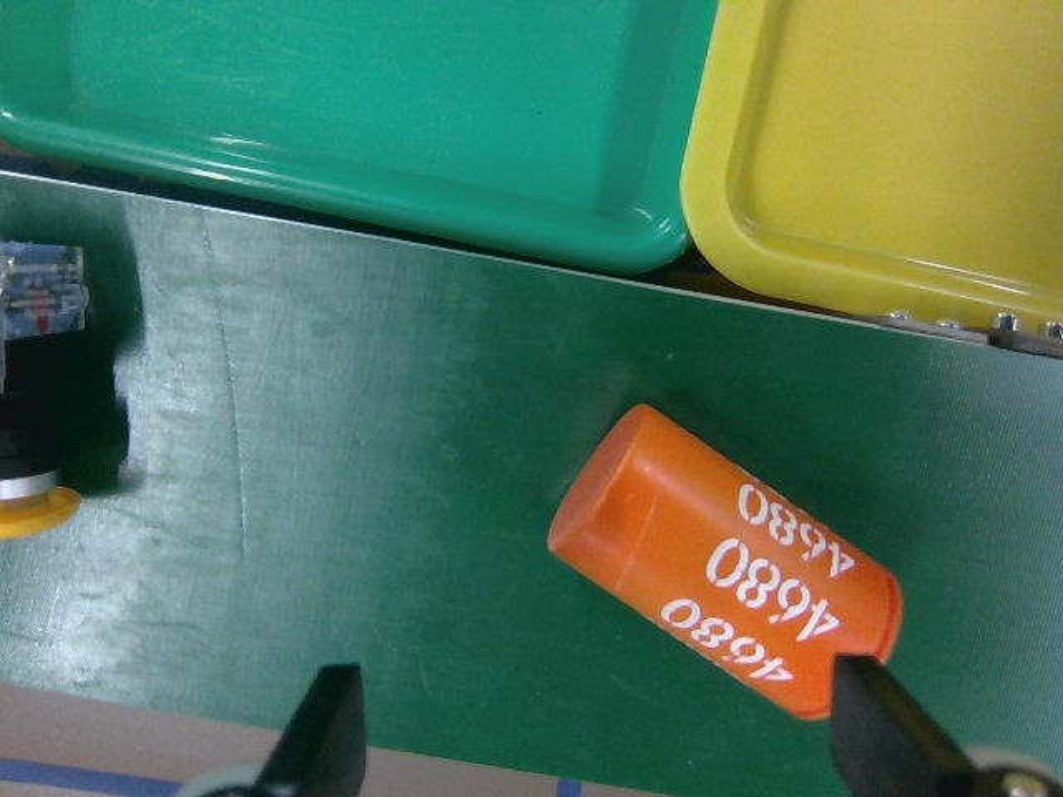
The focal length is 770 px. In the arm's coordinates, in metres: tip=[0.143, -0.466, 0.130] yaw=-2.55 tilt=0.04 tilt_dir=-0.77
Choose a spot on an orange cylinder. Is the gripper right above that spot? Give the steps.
Orange cylinder: pixel (661, 522)
Where the gripper would land: (578, 582)
Error right in the picture ≈ 0.019 m
Error up in the picture ≈ 0.026 m
Picture right, in the arm's axes = (cos(yaw), sin(yaw)) = (cos(-2.55), sin(-2.55)) = (-0.830, -0.558)
Picture up, in the arm's axes = (-sin(yaw), cos(yaw)) = (0.558, -0.830)
Move = error right × picture right + error up × picture up = 0.019 × (-0.830, -0.558) + 0.026 × (0.558, -0.830) = (-0.001, -0.032) m
Goal = tip + move = (0.143, -0.466) + (-0.001, -0.032) = (0.142, -0.498) m
Distance to move = √((-0.001)² + (-0.032)²) = 0.032 m
Lined up (within 0.02 m)? 0.032 ≥ 0.02, so no
